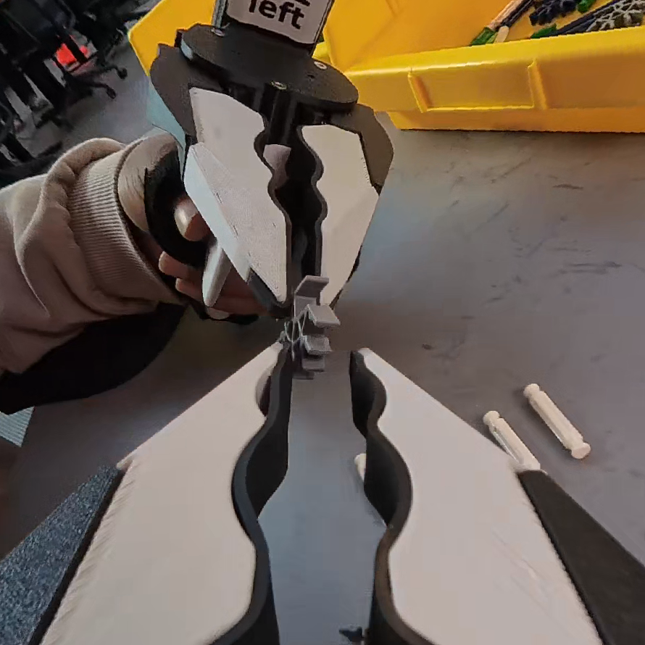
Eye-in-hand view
the point at x=606, y=190 z-depth:
27.0 centimetres
the point at x=547, y=628 depth value:
6.5 centimetres
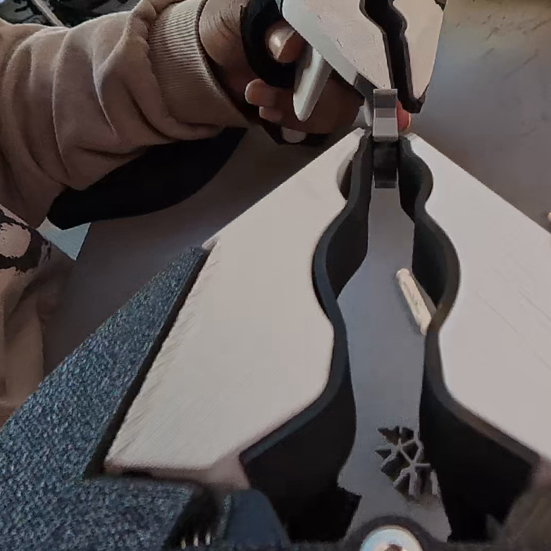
the point at x=225, y=147 z-depth:
38.5 centimetres
the point at x=408, y=241 depth value:
25.2 centimetres
